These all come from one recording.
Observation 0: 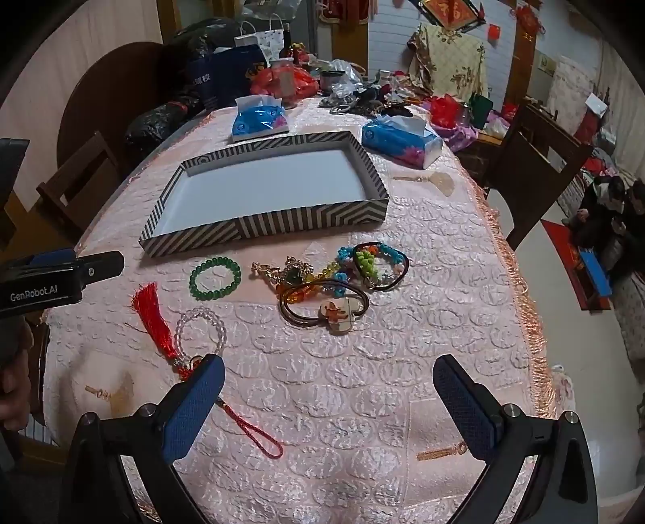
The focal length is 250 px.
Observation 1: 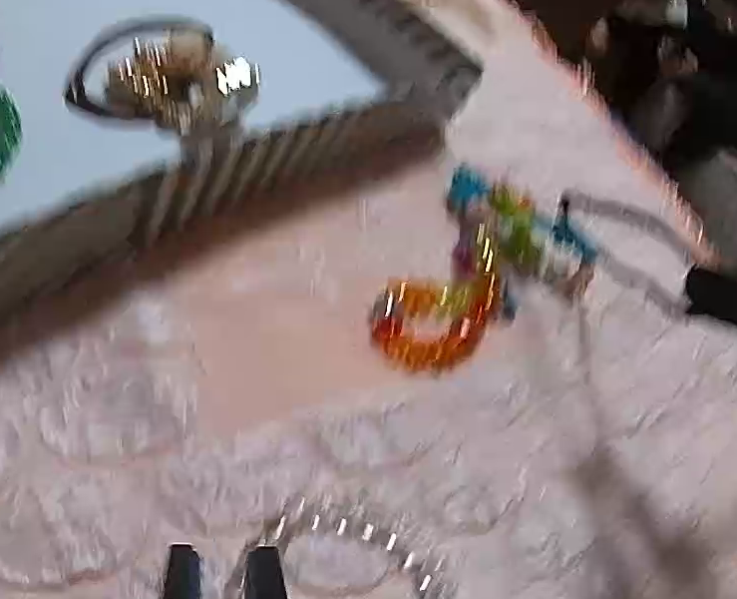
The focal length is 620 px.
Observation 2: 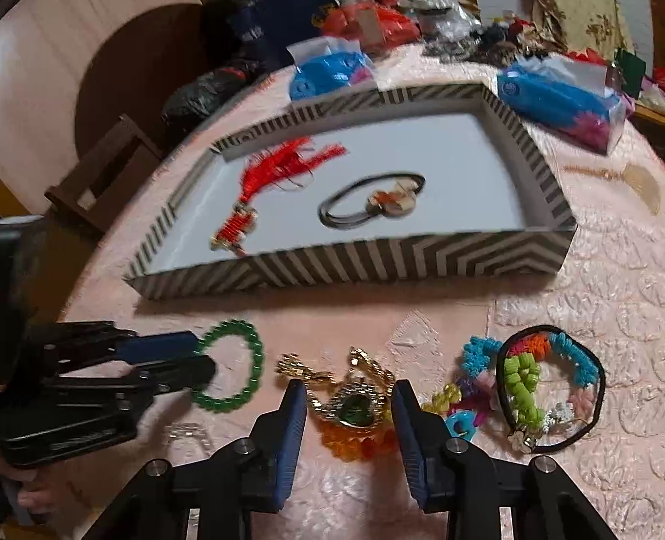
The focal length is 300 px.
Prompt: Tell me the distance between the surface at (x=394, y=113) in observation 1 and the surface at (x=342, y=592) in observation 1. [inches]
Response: 7 inches

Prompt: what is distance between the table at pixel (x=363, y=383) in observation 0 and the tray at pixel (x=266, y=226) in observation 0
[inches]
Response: 8 inches

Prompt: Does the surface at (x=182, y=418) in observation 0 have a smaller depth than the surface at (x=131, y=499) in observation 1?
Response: yes

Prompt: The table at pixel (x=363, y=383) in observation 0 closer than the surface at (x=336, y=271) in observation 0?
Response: yes

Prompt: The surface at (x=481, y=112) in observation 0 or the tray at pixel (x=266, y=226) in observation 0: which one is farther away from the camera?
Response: the surface at (x=481, y=112) in observation 0

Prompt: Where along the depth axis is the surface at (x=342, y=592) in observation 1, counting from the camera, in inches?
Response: 6 inches

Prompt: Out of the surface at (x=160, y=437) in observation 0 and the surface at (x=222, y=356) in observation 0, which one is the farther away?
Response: the surface at (x=222, y=356) in observation 0

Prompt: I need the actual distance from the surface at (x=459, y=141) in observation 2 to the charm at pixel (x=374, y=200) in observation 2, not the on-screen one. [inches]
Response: 4 inches

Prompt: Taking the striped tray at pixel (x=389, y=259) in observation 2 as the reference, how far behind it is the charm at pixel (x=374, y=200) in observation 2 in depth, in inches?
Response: 2 inches

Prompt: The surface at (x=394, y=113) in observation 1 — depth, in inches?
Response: 9 inches

